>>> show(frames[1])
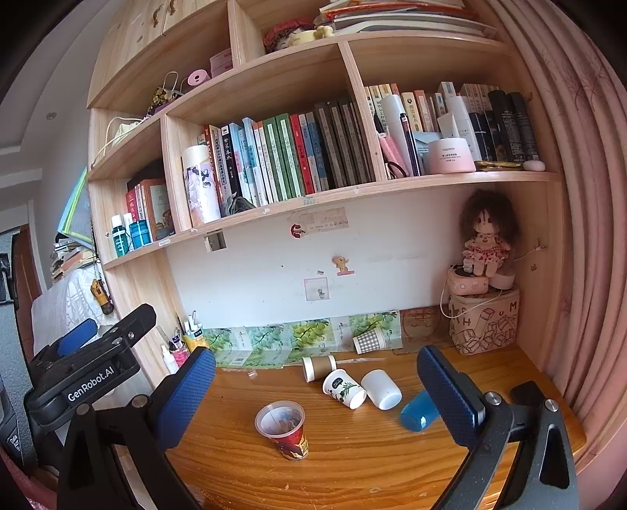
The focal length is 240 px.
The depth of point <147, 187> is 57.4 centimeters.
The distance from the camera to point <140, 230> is 56.5 centimeters.
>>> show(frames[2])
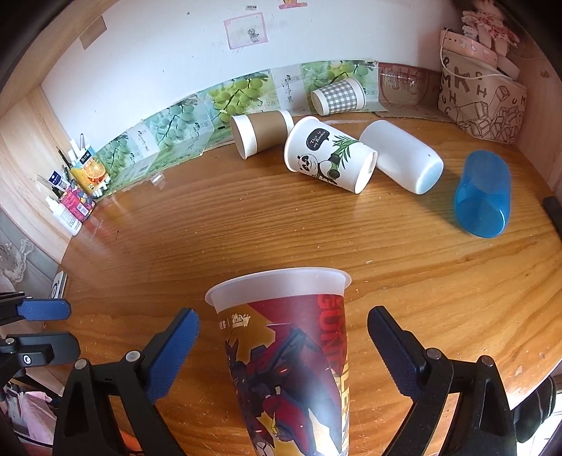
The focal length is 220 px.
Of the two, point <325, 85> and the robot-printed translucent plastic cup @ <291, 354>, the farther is point <325, 85>.
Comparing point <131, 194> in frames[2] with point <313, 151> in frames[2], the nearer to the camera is point <313, 151> in frames[2].
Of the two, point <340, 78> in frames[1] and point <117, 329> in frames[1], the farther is point <340, 78> in frames[1].
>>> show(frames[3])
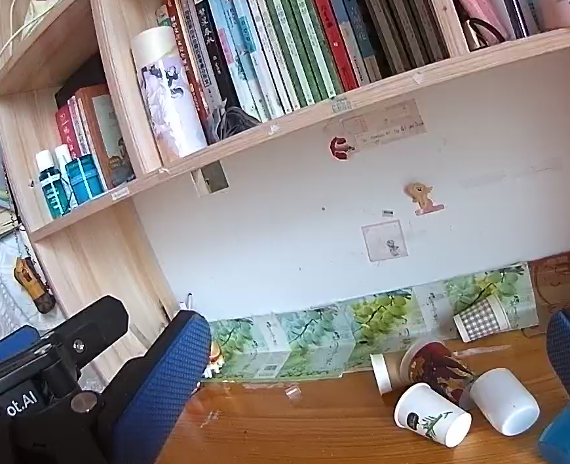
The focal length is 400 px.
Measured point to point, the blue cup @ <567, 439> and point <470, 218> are 40.2 centimeters apart.
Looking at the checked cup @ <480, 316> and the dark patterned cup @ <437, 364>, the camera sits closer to the dark patterned cup.
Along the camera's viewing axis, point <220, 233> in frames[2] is 23.4 centimeters out.
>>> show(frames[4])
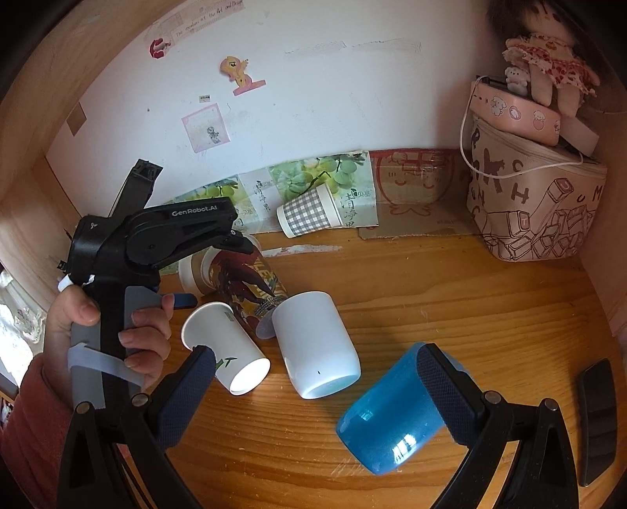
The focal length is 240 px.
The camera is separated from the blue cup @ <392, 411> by 14.7 centimeters.
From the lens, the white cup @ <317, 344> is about 19.7 centimeters away.
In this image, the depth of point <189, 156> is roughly 33.5 centimeters.
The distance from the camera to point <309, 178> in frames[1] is 49.3 centimeters.
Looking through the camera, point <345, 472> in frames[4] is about 16.2 centimeters away.
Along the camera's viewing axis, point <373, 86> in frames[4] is 23.6 centimeters out.
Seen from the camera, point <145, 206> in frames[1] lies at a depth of 58.5 centimeters.
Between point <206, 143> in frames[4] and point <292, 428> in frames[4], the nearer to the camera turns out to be point <292, 428> in frames[4].
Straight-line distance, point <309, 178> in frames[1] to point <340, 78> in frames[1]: 25.4 centimeters.
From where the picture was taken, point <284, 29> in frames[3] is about 48.7 centimeters away.
